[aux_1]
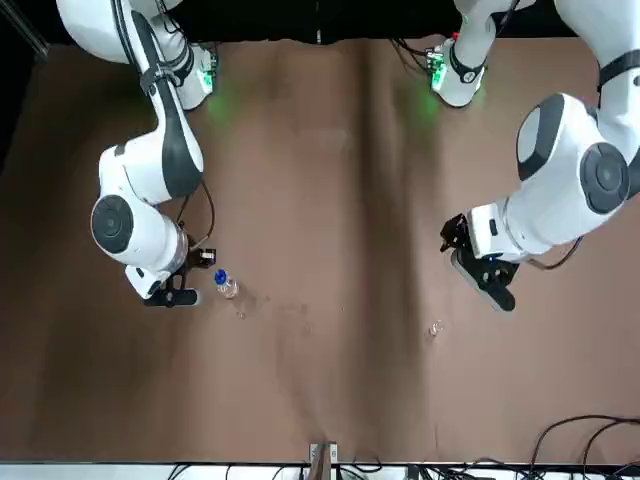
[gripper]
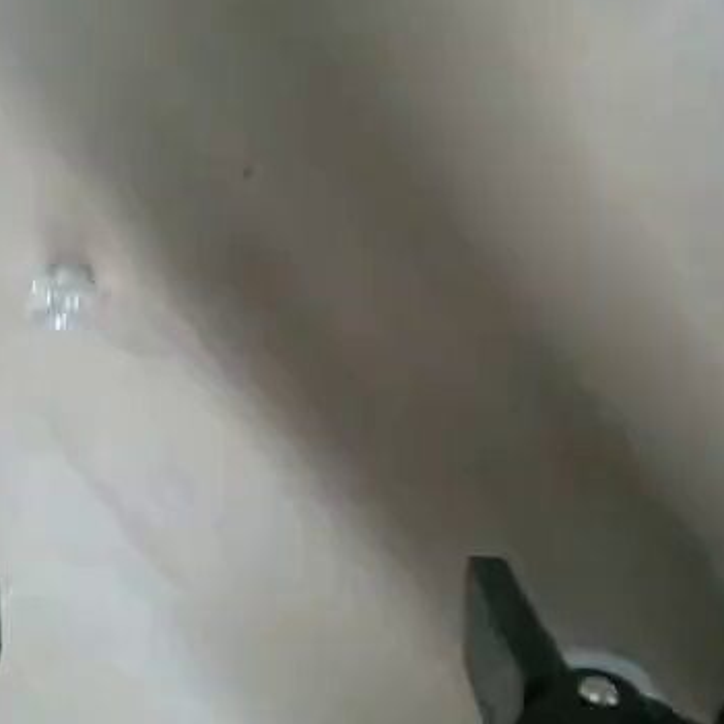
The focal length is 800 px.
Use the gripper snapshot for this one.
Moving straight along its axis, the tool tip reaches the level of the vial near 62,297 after 12 inches.
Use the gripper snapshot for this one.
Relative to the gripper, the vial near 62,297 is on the left.
